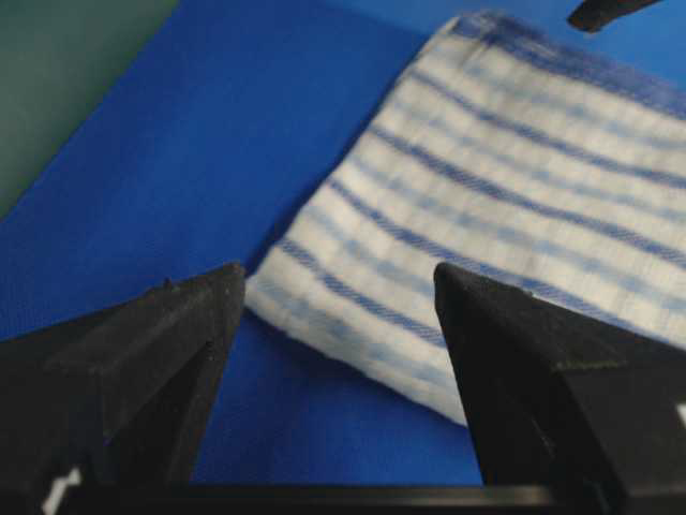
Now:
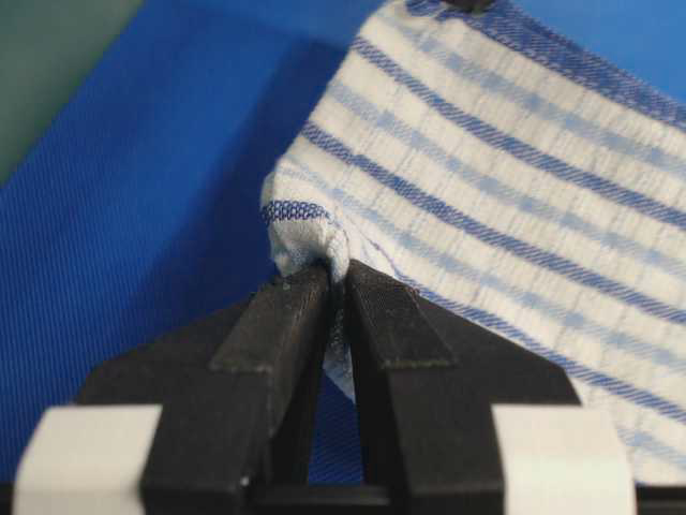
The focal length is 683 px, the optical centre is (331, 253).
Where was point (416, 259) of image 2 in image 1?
[473, 231]
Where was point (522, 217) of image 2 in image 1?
[574, 195]
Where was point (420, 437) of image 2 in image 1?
on the gripper
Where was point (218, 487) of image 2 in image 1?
on the gripper
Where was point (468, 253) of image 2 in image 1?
[523, 228]
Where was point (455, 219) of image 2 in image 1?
[510, 195]
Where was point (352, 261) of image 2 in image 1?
moved
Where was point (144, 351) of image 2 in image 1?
on the gripper
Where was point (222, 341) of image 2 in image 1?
on the gripper
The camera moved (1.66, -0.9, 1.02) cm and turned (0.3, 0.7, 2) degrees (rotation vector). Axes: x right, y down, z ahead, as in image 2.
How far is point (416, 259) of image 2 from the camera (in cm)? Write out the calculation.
Match in image 1: (473, 231)
Lens distortion: small
Corrected for the turn = (473, 231) rotated by (-0.3, -0.7, -2) degrees = (464, 230)
Parallax in x = 464 - 416 = 48 px
Pixels from centre = 464 - 331 = 133 px
Depth = (focal length × move right - pixels from centre × move ahead) / parallax = (683 × 1.66 - 133 × 1.02) / 48 = (1133.78 - 135.66) / 48 = 998.12 / 48 = 20.8 cm
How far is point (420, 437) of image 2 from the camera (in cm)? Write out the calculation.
Match in image 1: it moves with the camera, so can't triangulate
Depth by eye ≈ 7.6 cm
